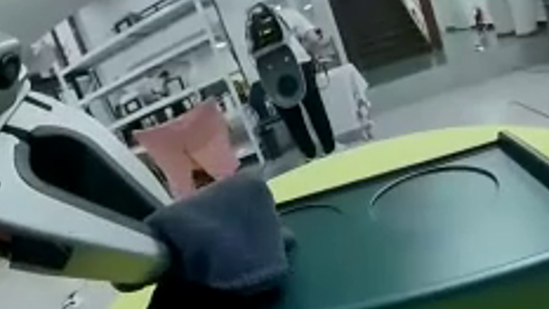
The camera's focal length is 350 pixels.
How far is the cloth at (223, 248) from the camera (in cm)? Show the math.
Actual size ≈ 6.3 cm
Opposite edges: (204, 187), (240, 300)
Size in the image = √((240 - 204)² + (300 - 187)²) = 119 px
Depth = focal length · actual size / size in the image = 350 · 6.3 / 119 = 18.5 cm
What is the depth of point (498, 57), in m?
3.75
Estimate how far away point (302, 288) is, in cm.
18.9
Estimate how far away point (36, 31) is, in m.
4.05
